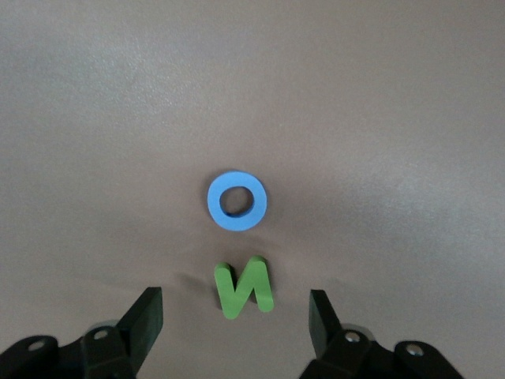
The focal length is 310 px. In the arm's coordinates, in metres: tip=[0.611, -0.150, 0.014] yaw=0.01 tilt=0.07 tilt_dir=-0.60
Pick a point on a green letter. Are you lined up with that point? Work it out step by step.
Green letter: at (253, 279)
Where the gripper would land: (235, 298)
Error right in the image ≈ 0.010 m
Error up in the image ≈ 0.011 m
Image right, in the arm's axes = (cos(yaw), sin(yaw)) = (cos(0.01), sin(0.01)) = (1.000, 0.010)
Image up, in the arm's axes = (-sin(yaw), cos(yaw)) = (-0.010, 1.000)
Move = error right · image right + error up · image up = 0.010 · (1.000, 0.010) + 0.011 · (-0.010, 1.000) = (0.010, 0.011) m
Goal = tip + move = (0.611, -0.150) + (0.010, 0.011) = (0.621, -0.139) m
Distance to move = √(0.010² + 0.011²) = 0.015 m
Lined up (within 0.02 m)? 0.015 < 0.02, so yes
